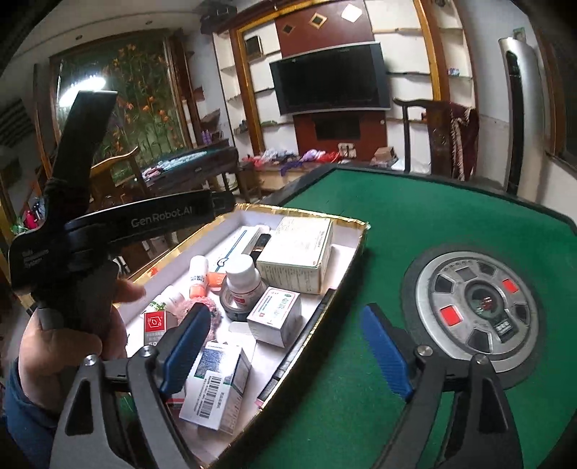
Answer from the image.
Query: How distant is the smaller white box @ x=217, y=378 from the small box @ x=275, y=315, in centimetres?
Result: 7.2 cm.
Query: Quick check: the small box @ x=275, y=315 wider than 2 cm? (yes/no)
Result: Yes.
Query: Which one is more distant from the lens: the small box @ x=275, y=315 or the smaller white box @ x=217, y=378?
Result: The small box.
